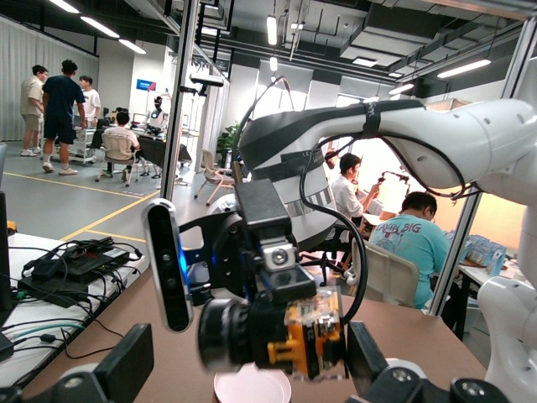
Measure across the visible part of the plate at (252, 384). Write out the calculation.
Real span ≈ 18.1 cm
Edges: (214, 383), (289, 383)
Span in the image = 289 − 214 = 75 px
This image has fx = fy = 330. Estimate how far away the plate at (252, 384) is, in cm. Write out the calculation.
Depth = focal length × real span ÷ span in the image = 330 × 18.1 ÷ 75 = 79.6 cm
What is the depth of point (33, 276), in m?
0.986
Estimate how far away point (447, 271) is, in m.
1.320
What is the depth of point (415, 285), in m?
1.633
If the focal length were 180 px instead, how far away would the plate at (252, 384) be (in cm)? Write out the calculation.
Depth = focal length × real span ÷ span in the image = 180 × 18.1 ÷ 75 = 43.4 cm
